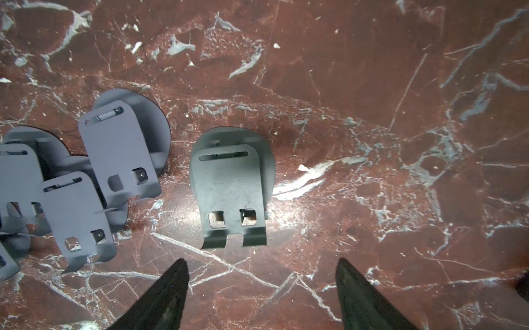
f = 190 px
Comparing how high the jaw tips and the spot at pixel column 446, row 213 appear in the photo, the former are lower.
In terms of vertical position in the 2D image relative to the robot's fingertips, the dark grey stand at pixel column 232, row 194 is further up.
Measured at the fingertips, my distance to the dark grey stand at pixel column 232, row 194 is 7.7 cm.
